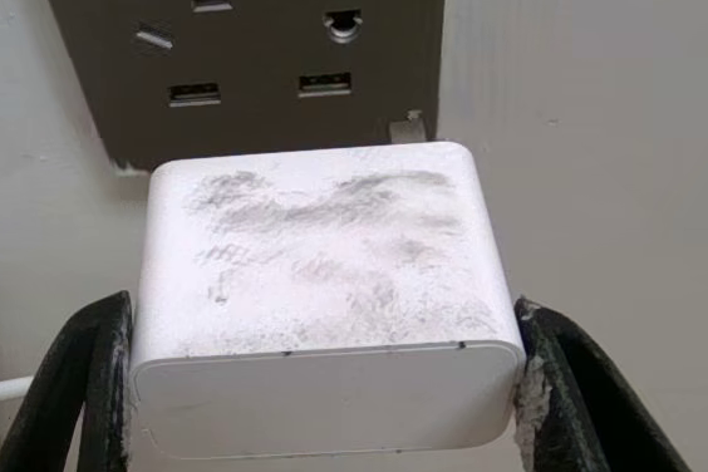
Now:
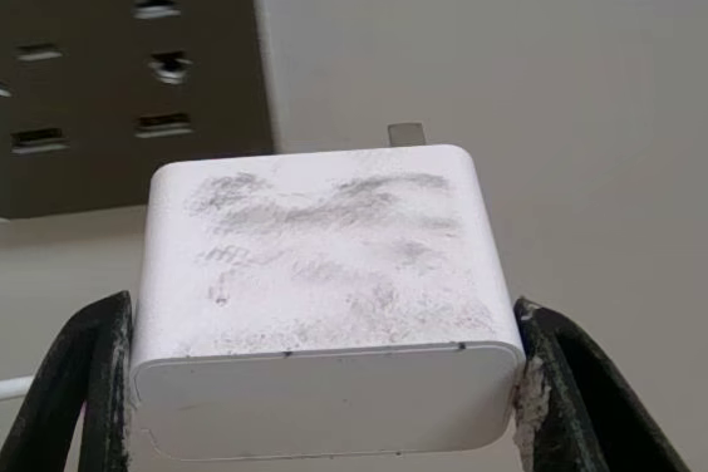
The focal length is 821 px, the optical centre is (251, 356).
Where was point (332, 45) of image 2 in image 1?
[510, 8]
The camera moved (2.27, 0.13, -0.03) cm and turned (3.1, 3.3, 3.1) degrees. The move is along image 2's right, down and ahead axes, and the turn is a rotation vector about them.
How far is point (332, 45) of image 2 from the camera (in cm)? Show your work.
Same point in image 1: (510, 8)
Lens distortion: small
With the camera's turn undone = (510, 8) rotated by (-3.1, -3.3, -3.1) degrees = (437, 53)
Shift in x = 437 - 332 = 105 px
Pixels from centre = 437 - 251 = 186 px
Depth = (focal length * move right - pixels from centre * move ahead) / shift = (821 * 2.27 - 186 * (-0.03)) / 105 = (1863.67 - (-5.58)) / 105 = 1869.25 / 105 = 17.8 cm
